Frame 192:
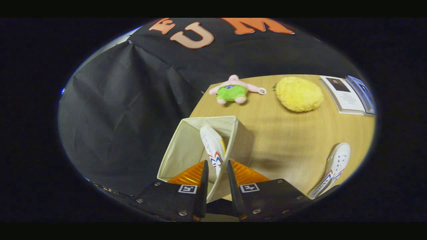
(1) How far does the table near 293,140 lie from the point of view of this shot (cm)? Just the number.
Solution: 26.7
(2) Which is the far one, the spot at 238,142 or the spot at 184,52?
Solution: spot at 184,52
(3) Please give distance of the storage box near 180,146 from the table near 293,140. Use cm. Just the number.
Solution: 36.0
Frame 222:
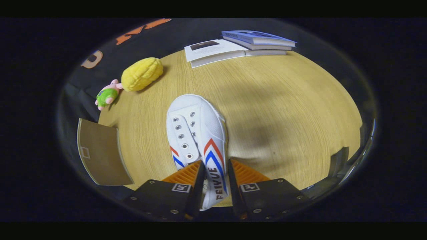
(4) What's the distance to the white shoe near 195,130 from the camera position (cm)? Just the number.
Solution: 14.3
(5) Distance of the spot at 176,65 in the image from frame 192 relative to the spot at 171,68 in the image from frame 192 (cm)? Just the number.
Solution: 5.4
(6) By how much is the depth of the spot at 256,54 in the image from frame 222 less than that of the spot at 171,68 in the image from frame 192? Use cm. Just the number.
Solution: 49.3
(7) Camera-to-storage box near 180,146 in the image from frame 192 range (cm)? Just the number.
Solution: 34.2
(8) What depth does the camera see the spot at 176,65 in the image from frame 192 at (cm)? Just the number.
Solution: 72.0
